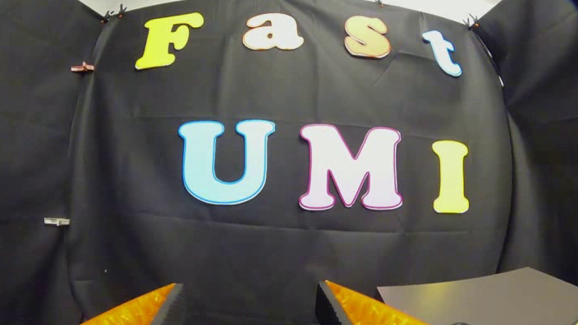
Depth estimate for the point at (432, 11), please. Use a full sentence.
Relative to the camera, the point at (432, 11) sits at a depth of 0.798 metres.
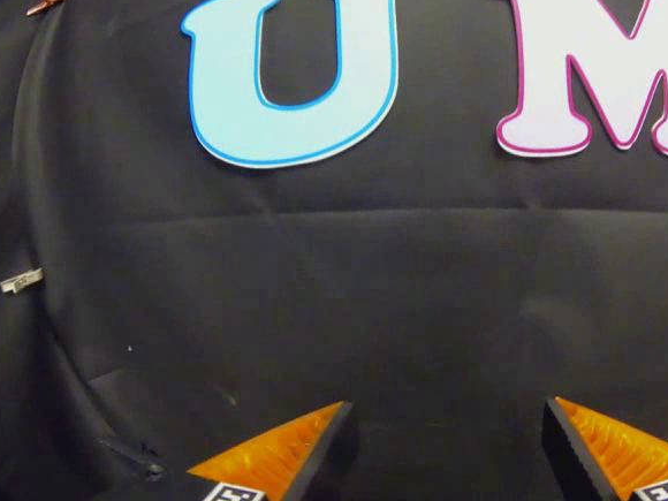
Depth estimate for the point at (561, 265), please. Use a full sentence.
Relative to the camera, the point at (561, 265) sits at a depth of 0.399 metres.
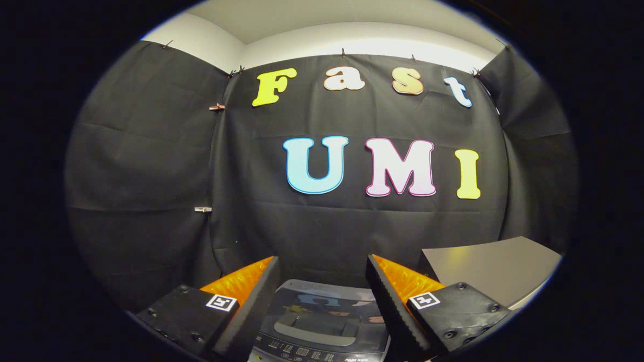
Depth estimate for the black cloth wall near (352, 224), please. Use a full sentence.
Relative to the camera, the black cloth wall near (352, 224) sits at a depth of 0.595 metres.
